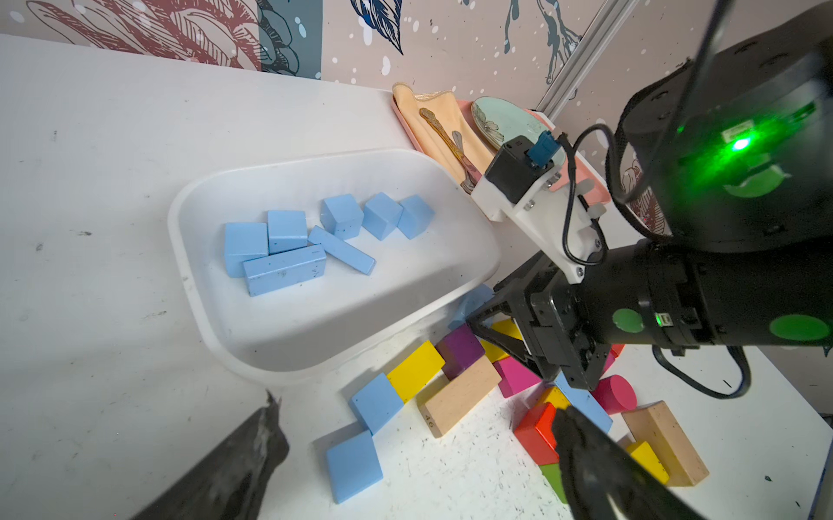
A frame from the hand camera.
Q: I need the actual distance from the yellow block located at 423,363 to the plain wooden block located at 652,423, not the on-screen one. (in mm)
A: roughly 227mm
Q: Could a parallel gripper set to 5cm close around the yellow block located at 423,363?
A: yes
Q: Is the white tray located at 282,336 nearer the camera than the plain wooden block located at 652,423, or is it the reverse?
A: the white tray
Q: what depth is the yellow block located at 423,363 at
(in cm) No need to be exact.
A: roughly 24cm
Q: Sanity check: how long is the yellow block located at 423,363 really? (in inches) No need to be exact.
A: roughly 2in
